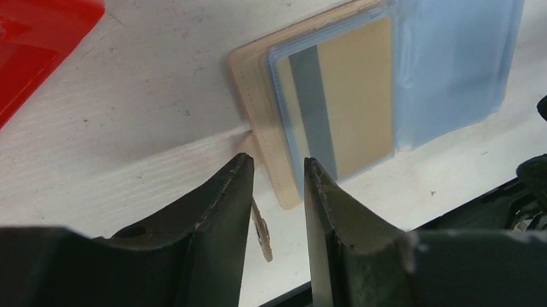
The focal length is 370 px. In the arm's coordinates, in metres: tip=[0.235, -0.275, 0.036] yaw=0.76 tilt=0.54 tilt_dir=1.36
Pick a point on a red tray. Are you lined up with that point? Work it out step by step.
Red tray: at (12, 17)
Where the gripper would land: (252, 128)
Error right in the picture ≈ -0.062 m
Error up in the picture ≈ 0.076 m
Picture right, in the arm's axes = (cos(yaw), sin(yaw)) = (cos(0.76), sin(0.76)) = (0.725, 0.689)
Picture up, in the arm's axes = (-sin(yaw), cos(yaw)) = (-0.689, 0.725)
Move = error right × picture right + error up × picture up = -0.062 × (0.725, 0.689) + 0.076 × (-0.689, 0.725) = (-0.097, 0.012) m
New position = tip + move = (0.235, -0.275) + (-0.097, 0.012) = (0.138, -0.263) m
Distance to move = √((-0.097)² + 0.012²) = 0.098 m
Lined up (within 0.02 m)? 0.098 ≥ 0.02, so no
